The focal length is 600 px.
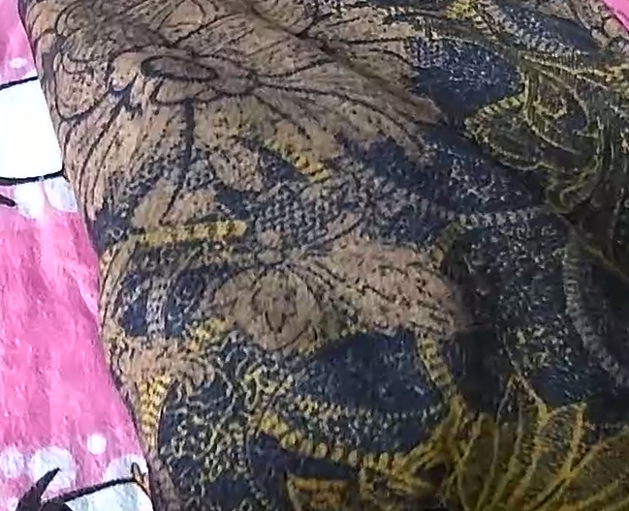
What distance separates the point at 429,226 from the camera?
0.424 feet

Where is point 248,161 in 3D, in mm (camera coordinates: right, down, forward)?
(-14, -21, 128)

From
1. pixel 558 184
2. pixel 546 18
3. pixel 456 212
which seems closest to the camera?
pixel 456 212

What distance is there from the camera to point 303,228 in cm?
12.3

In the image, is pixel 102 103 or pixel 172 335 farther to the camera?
pixel 102 103

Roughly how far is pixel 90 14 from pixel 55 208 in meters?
0.06

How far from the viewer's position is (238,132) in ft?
0.43

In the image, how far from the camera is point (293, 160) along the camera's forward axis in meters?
0.13

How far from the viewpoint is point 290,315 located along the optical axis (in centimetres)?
11.3

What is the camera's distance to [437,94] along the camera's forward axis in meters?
0.17

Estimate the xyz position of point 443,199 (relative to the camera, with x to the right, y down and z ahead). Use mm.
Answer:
(29, -13, 134)

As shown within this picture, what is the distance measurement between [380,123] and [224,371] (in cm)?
7.2

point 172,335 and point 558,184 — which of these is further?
point 558,184

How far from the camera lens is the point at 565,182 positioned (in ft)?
0.54

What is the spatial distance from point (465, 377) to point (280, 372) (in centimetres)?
3.7

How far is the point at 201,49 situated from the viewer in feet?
0.48

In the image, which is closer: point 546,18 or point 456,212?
point 456,212

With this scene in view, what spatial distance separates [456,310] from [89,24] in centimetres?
12.0

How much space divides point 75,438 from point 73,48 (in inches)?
4.15

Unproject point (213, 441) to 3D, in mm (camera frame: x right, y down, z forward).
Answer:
(-18, 33, 103)

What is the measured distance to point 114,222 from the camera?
123mm

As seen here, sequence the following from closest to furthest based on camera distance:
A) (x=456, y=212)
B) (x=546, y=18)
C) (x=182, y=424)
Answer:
(x=182, y=424), (x=456, y=212), (x=546, y=18)

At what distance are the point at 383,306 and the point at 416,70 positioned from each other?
0.279ft
